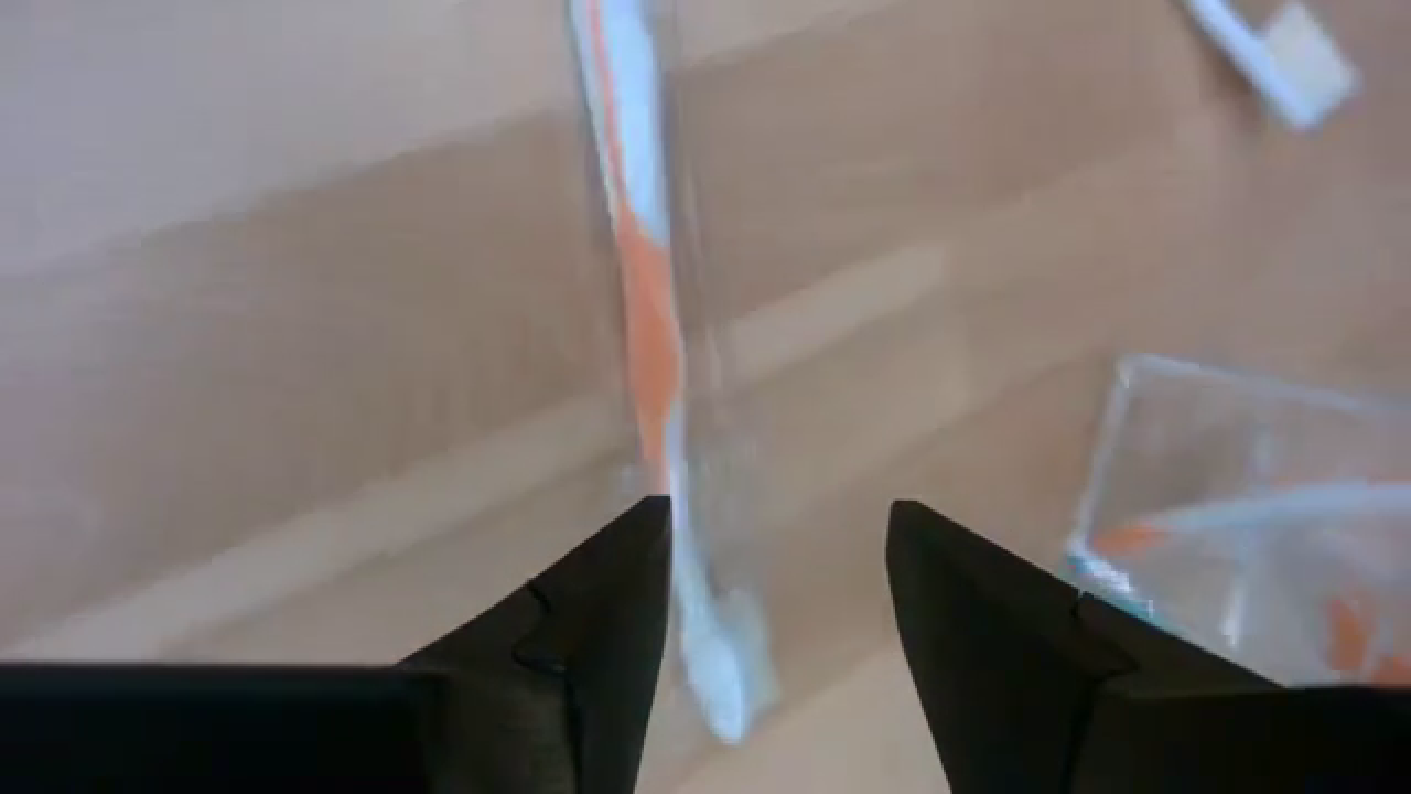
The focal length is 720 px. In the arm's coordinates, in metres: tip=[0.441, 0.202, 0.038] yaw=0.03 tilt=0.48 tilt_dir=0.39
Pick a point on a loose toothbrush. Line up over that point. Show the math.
Loose toothbrush: at (651, 331)
Where the gripper would land: (681, 468)
Error right in the image: about -0.006 m
Error up in the image: about 0.027 m
Image right, in the arm's axes = (cos(yaw), sin(yaw)) = (cos(0.03), sin(0.03)) = (1.000, 0.030)
Image up, in the arm's axes = (-sin(yaw), cos(yaw)) = (-0.030, 1.000)
Move = error right * image right + error up * image up = -0.006 * (1.000, 0.030) + 0.027 * (-0.030, 1.000) = (-0.007, 0.027) m
Goal = tip + move = (0.441, 0.202) + (-0.007, 0.027) = (0.434, 0.229) m
Distance to move = sqrt((-0.007)^2 + 0.027^2) = 0.028 m
Lined up before the move (within 0.02 m)? 0.028 >= 0.02, so no
